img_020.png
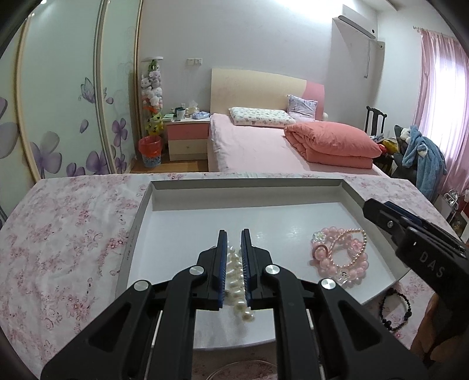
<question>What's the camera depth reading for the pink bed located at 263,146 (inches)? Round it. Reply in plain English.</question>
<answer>Looks like 51 inches.</answer>
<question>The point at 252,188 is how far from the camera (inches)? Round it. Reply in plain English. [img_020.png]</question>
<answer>Looks like 11 inches.</answer>
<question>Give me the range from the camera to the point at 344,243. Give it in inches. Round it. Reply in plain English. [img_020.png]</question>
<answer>About 8 inches from the camera.</answer>
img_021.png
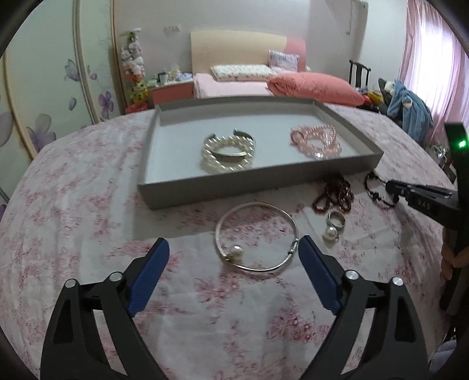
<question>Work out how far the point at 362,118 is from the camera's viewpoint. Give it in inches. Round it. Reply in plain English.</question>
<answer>I'd say 16 inches.</answer>
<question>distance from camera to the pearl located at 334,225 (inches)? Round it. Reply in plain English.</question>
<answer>The camera is 6 inches from the pearl located at 334,225.</answer>
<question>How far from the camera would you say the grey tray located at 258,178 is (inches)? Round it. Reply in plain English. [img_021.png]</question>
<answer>7 inches.</answer>
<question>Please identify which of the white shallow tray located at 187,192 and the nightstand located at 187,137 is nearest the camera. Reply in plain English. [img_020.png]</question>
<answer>The white shallow tray.</answer>
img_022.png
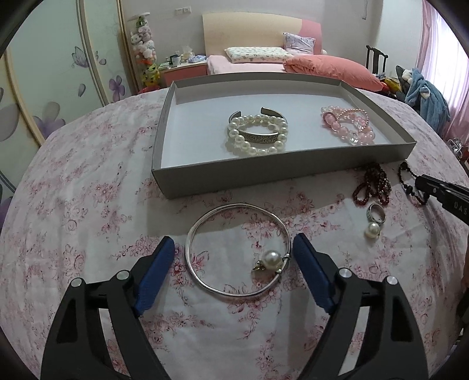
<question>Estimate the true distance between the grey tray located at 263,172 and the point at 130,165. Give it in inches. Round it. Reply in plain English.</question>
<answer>Straight line: 5 inches.</answer>
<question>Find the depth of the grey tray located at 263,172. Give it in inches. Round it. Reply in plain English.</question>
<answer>About 5 inches.</answer>
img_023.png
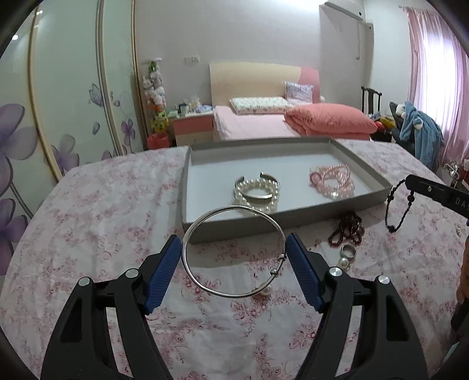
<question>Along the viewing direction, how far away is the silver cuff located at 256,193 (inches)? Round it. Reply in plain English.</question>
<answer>It's about 10 inches away.</answer>
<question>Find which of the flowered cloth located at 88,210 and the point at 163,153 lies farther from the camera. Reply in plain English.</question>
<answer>The farther one is the point at 163,153.</answer>
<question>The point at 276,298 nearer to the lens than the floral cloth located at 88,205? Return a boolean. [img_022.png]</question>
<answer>True</answer>
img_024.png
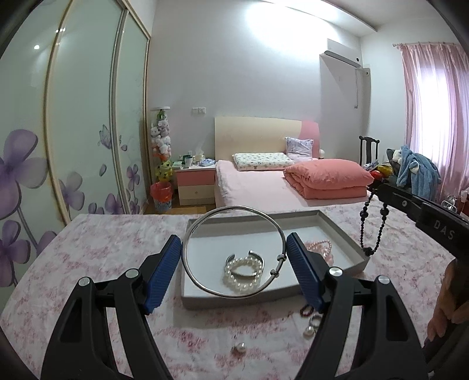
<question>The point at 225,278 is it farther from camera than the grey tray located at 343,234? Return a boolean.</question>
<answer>False</answer>
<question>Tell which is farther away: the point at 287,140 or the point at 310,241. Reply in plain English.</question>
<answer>The point at 287,140 is the farther one.</answer>
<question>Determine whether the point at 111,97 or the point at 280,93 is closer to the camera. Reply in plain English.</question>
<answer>It's the point at 111,97.</answer>
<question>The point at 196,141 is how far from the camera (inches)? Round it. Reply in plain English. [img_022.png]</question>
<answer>I'd say 7 inches.</answer>
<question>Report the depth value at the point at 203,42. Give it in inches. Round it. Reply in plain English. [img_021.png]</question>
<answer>Its depth is about 59 inches.</answer>
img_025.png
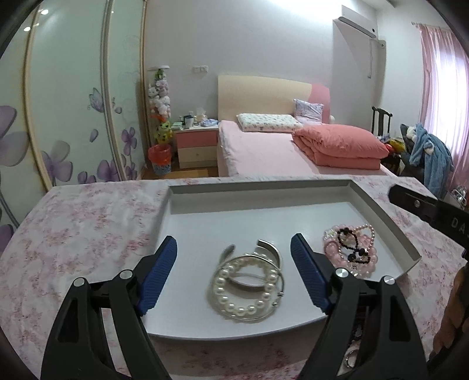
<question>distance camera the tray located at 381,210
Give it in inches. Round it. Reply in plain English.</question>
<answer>Its depth is about 9 inches.</answer>
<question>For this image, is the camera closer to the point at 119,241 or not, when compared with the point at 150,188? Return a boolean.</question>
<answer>True</answer>
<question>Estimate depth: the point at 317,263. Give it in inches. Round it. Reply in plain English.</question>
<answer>Approximately 3 inches.</answer>
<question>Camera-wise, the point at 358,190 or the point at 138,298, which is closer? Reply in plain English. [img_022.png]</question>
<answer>Going with the point at 138,298.</answer>
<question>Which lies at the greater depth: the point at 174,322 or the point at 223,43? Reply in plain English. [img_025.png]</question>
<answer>I think the point at 223,43.</answer>
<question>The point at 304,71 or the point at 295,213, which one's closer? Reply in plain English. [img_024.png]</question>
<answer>That would be the point at 295,213.</answer>
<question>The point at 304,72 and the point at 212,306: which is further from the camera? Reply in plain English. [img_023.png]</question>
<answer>The point at 304,72.</answer>
